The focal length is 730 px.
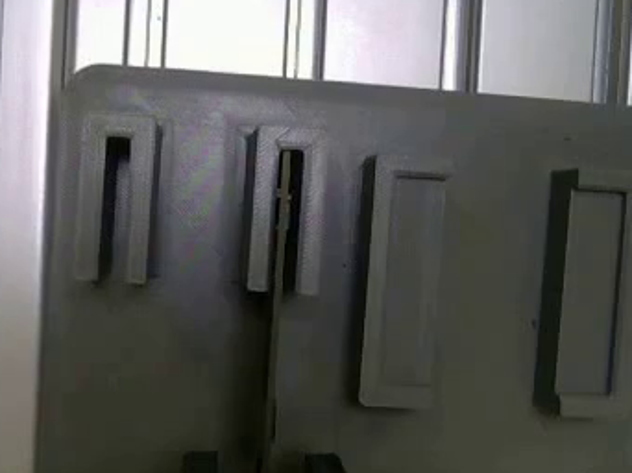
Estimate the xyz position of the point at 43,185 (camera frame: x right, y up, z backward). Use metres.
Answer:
(-0.066, 0.012, -0.170)

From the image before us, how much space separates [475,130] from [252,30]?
6.0 cm

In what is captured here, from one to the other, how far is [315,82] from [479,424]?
9.2cm

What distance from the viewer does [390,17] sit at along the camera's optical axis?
187mm

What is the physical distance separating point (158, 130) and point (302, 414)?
0.076 metres

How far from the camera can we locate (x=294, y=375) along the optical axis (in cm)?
17.6

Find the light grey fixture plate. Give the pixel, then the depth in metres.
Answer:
(170, 412), 0.171 metres

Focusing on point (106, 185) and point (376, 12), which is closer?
point (106, 185)

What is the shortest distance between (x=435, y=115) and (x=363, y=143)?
0.019 metres

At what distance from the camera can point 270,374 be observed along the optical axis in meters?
0.168

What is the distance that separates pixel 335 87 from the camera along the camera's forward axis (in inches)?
7.01

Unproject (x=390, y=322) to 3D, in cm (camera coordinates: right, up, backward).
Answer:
(1.7, -2.0, -17.2)

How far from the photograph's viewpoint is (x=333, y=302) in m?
0.177

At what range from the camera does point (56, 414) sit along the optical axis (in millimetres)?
167

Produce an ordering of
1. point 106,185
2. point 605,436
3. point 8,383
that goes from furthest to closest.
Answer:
1. point 605,436
2. point 8,383
3. point 106,185

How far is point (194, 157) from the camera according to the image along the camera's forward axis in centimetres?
17.2

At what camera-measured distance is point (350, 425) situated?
178 mm
